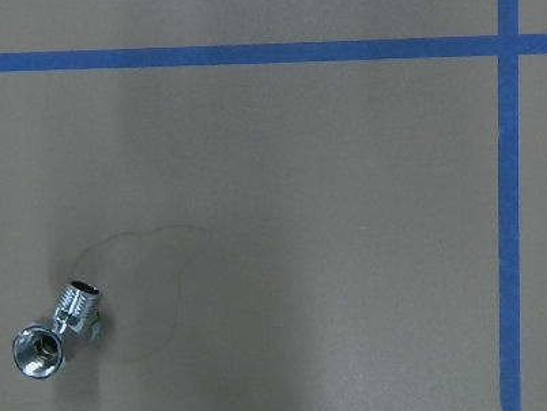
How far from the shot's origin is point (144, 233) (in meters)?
0.336

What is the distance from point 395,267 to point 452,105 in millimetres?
88

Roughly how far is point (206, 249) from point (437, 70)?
152 millimetres

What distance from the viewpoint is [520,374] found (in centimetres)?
33.0

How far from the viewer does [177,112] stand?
1.090 ft

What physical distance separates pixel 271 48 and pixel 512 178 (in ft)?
0.460

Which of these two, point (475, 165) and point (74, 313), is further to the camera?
point (475, 165)

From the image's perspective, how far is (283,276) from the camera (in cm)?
33.4

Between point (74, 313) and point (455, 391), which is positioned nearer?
point (74, 313)

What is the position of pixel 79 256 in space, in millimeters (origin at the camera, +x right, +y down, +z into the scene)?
(-106, 28, 339)

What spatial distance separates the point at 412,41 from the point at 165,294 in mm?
186

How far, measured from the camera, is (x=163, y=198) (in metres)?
0.335

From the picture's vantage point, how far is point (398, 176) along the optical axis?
12.92 inches

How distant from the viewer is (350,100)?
0.327m

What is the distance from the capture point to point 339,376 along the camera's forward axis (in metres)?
0.335

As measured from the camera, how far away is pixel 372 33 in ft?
1.067

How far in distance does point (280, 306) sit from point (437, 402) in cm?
9.4

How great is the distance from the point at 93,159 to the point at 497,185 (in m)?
0.212

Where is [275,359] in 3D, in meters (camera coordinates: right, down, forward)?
(0.001, 0.082, 0.336)

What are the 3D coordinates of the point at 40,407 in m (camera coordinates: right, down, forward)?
(-0.129, 0.112, 0.344)

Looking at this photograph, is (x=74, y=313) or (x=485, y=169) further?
(x=485, y=169)
